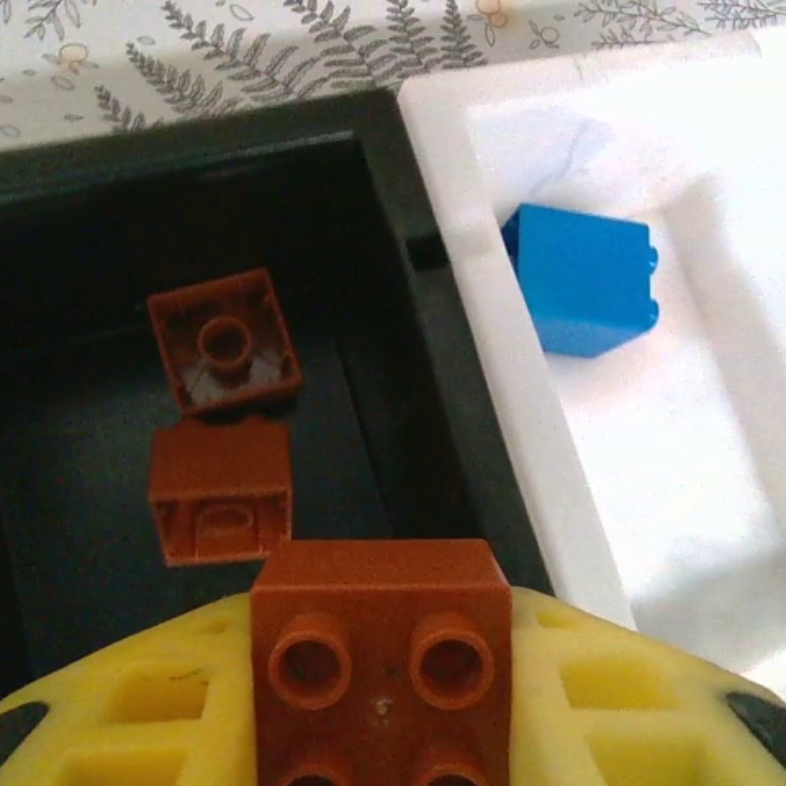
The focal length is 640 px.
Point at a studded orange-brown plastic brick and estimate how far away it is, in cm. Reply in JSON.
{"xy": [383, 629], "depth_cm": 7.0}
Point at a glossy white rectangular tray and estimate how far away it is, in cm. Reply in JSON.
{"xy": [762, 215], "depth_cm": 18.0}
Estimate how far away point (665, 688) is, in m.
0.064
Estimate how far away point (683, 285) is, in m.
0.212
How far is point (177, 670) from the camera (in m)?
0.072
